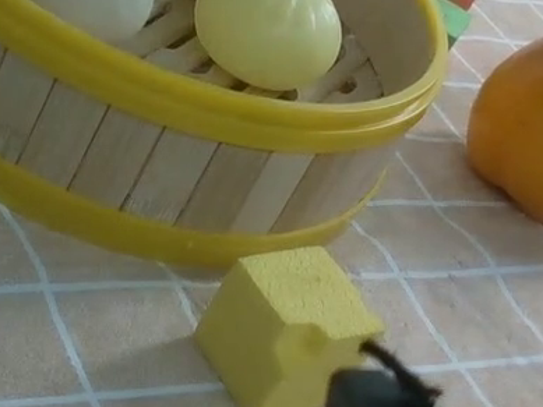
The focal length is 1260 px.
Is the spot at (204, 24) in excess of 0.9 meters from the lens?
no

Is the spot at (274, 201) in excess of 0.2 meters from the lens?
yes

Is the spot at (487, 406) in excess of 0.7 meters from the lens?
no

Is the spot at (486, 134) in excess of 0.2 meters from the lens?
yes

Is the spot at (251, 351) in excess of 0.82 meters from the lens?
no

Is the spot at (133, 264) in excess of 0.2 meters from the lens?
yes

